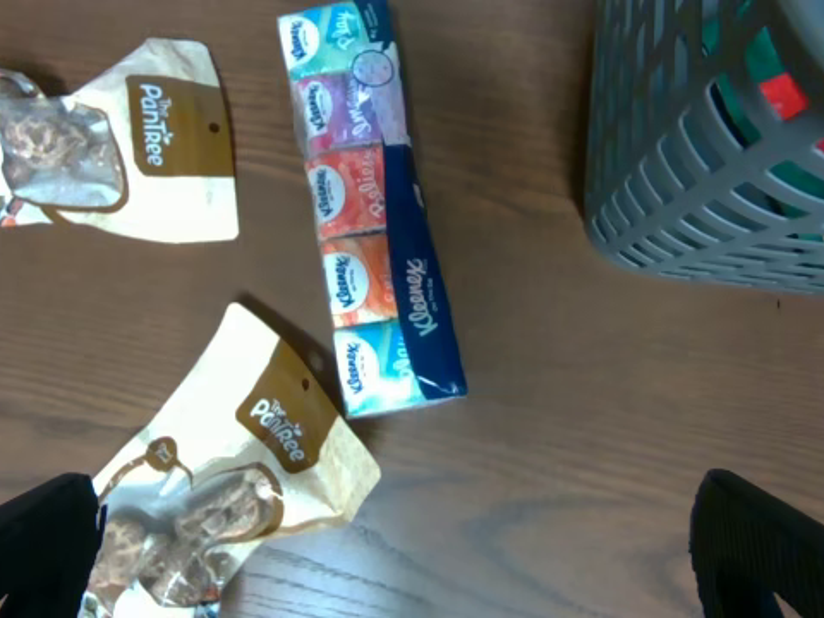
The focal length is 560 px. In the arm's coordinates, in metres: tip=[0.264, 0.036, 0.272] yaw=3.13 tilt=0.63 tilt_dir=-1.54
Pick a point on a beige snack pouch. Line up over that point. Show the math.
Beige snack pouch: pixel (246, 471)
Going straight down, the gripper lands at: (373, 431)
Gap right in the image ≈ -0.078 m
Gap up in the image ≈ -0.023 m
Image right, in the arm's axes = (cos(yaw), sin(yaw)) = (cos(3.13), sin(3.13)) = (-1.000, 0.012)
Image up, in the arm's axes = (-sin(yaw), cos(yaw)) = (-0.012, -1.000)
Move = gap right × image right + gap up × image up = -0.078 × (-1.000, 0.012) + (-0.023) × (-0.012, -1.000) = (0.078, 0.022) m
Goal = tip + move = (0.264, 0.036) + (0.078, 0.022) = (0.342, 0.058) m
Length of the move = √(0.078² + 0.022²) = 0.081 m
Lined up already (within 0.02 m)? 0.081 ≥ 0.02, so no
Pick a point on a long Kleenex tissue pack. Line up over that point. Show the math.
Long Kleenex tissue pack: pixel (399, 361)
Going straight down, the gripper lands at: (373, 431)
Gap right in the image ≈ 0.016 m
Gap up in the image ≈ 0.042 m
Image right, in the arm's axes = (cos(yaw), sin(yaw)) = (cos(3.13), sin(3.13)) = (-1.000, 0.012)
Image up, in the arm's axes = (-sin(yaw), cos(yaw)) = (-0.012, -1.000)
Move = gap right × image right + gap up × image up = 0.016 × (-1.000, 0.012) + 0.042 × (-0.012, -1.000) = (-0.017, -0.042) m
Goal = tip + move = (0.264, 0.036) + (-0.017, -0.042) = (0.247, -0.006) m
Length of the move = √((-0.017)² + (-0.042)²) = 0.045 m
Lined up already (within 0.02 m)? 0.045 ≥ 0.02, so no
